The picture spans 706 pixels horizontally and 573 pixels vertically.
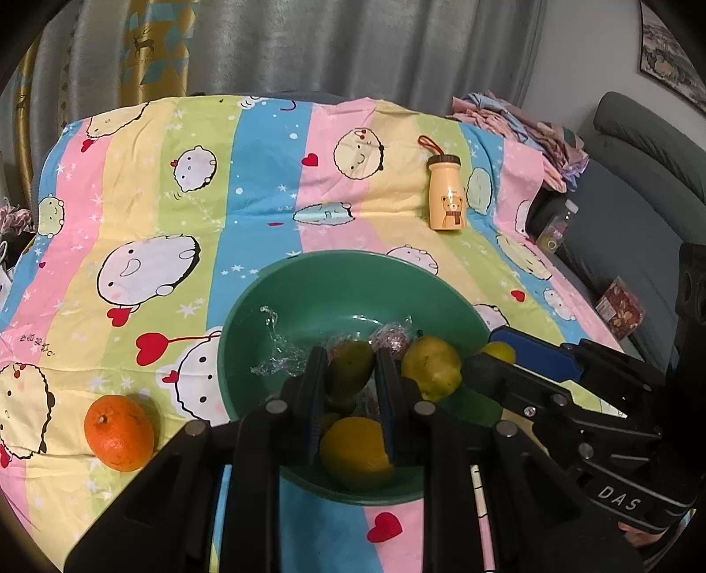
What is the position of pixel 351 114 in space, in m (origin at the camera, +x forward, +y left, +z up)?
(0.392, 0.005, 0.295)

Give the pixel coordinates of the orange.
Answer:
(119, 432)

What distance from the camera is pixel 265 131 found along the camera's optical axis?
0.367 metres

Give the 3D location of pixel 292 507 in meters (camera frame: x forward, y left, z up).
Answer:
(0.145, 0.045, -0.159)

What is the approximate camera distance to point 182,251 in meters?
0.319

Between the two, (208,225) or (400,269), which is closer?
(400,269)

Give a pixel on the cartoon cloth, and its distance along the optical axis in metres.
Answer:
(265, 176), 0.396 metres

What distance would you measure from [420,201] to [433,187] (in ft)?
0.176

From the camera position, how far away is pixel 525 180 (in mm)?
523

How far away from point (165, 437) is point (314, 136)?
0.455m

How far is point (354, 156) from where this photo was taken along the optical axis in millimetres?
411

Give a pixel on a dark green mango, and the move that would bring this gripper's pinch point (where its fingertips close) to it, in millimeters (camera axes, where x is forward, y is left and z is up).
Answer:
[351,375], offset (-20, 1, -2)

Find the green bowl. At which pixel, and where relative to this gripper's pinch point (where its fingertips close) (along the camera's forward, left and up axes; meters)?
[336, 258], offset (0.109, 0.016, 0.061)

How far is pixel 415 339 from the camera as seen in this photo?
0.817 ft

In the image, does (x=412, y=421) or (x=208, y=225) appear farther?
(x=208, y=225)

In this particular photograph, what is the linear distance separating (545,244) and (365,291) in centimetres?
60.3

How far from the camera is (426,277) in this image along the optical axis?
244 mm

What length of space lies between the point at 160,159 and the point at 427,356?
46.8 cm

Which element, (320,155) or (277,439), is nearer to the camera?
(277,439)

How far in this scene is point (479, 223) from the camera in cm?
55.4

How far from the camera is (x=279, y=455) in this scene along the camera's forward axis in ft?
0.213

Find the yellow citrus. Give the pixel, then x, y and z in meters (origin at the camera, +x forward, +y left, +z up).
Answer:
[355, 450], at (0.149, -0.001, -0.102)
